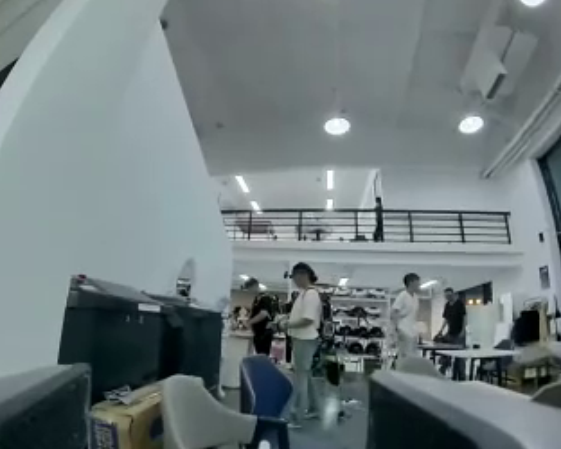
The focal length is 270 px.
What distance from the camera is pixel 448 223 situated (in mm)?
5608

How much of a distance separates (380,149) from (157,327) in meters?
6.193

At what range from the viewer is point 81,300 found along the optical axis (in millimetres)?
683

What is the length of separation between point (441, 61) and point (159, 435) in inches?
226.84

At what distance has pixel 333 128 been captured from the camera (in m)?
5.525

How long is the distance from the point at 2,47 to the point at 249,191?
6132mm

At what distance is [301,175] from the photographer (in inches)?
264.66

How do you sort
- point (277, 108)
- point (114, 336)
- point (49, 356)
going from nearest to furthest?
point (49, 356) < point (114, 336) < point (277, 108)

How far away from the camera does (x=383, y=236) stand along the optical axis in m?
5.966

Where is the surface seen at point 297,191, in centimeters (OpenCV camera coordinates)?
(43.2, -82.7, 679.0)

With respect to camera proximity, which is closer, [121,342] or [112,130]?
[112,130]

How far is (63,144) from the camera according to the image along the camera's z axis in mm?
442

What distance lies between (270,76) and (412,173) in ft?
12.475

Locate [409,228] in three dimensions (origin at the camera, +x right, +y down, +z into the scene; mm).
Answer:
(2769, 79, 5744)

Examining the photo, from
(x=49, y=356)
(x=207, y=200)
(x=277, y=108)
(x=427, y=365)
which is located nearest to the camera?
(x=49, y=356)

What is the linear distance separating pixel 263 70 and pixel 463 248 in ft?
17.185

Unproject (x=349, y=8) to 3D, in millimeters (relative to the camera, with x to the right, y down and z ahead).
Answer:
(1140, -3188, 3490)

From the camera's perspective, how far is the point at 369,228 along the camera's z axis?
6175 mm

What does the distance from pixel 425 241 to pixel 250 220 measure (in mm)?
3905

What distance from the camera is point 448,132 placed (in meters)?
5.424

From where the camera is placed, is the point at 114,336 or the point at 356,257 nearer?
the point at 114,336

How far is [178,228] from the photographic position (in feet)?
8.188

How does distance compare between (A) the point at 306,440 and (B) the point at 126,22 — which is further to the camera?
(A) the point at 306,440
